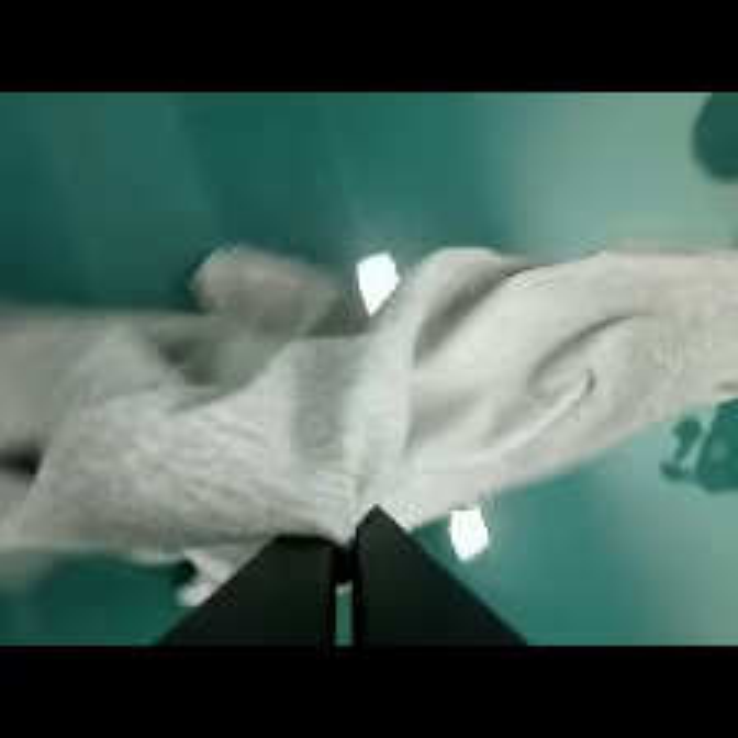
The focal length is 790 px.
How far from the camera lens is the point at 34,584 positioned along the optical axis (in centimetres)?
34.2

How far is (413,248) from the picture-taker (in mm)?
463

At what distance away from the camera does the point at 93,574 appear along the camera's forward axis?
35.7cm

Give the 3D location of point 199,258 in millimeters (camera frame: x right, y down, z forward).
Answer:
(-72, -62, 396)

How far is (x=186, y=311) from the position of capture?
0.39m

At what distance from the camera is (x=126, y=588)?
36.5cm

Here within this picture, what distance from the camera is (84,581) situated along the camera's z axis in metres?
0.35

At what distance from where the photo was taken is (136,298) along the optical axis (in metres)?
0.38

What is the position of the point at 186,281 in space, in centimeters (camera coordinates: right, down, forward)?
(-7.8, -5.0, 39.2)

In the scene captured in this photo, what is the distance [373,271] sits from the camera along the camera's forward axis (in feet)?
1.47

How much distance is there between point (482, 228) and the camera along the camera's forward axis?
0.49m
